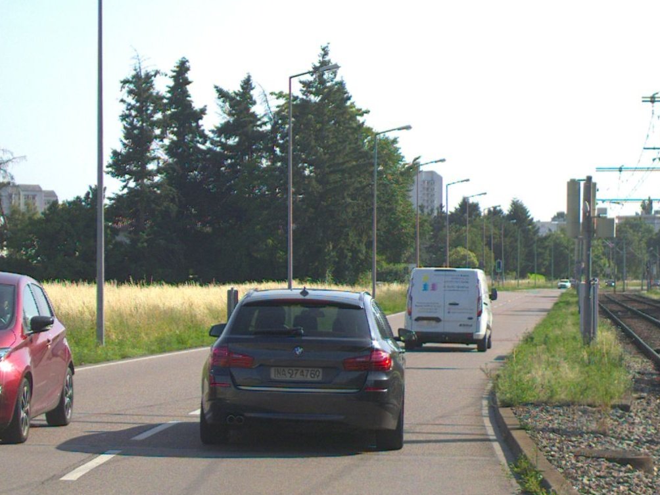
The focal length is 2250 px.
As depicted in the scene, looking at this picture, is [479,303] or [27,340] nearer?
[27,340]

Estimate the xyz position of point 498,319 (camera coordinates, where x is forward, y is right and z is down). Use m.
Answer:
(52.52, 3.93, 1.65)

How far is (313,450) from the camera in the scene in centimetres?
2050

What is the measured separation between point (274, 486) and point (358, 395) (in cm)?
277

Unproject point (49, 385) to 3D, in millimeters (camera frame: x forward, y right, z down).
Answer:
(21048, -2625, 1285)

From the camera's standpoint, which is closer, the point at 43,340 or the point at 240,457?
the point at 240,457

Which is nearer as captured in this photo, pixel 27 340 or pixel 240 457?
pixel 240 457

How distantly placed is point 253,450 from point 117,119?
1012 inches

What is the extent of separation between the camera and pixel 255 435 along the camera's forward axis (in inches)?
797

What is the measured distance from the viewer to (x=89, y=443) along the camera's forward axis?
66.9 ft

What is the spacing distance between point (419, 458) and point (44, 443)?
3366mm

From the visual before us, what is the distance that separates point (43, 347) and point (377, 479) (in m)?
4.61

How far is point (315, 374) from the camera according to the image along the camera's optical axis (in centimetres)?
1931

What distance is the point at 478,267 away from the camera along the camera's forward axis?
5269cm

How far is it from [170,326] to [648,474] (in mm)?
35681

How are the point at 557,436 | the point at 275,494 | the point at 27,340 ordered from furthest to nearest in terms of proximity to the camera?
1. the point at 557,436
2. the point at 27,340
3. the point at 275,494

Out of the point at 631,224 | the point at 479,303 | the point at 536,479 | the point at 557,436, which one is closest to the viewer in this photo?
the point at 536,479

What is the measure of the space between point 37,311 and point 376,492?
272 inches

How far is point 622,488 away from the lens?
17.3m

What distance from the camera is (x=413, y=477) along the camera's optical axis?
1779 centimetres

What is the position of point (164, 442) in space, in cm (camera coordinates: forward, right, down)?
(2071, -152, 179)

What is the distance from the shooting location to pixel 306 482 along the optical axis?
668 inches

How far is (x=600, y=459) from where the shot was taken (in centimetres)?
1934
